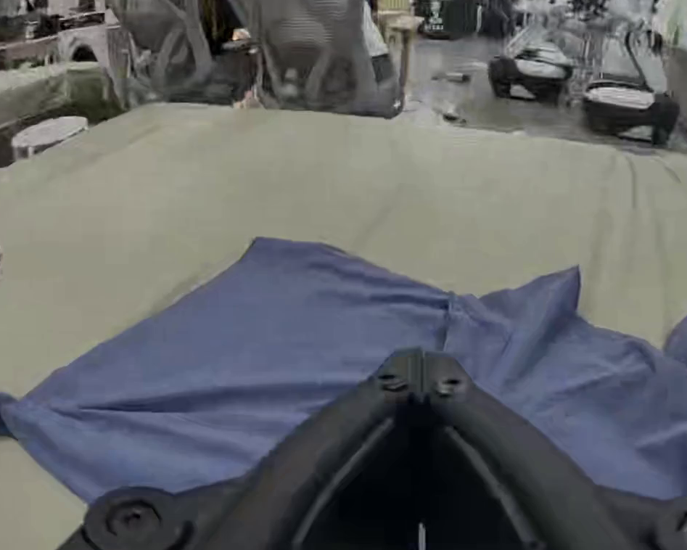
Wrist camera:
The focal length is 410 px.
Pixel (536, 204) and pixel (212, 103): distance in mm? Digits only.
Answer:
1485
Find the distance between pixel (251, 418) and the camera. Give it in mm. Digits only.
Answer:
339
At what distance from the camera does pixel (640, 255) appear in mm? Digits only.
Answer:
485
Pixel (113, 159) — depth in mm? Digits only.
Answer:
842
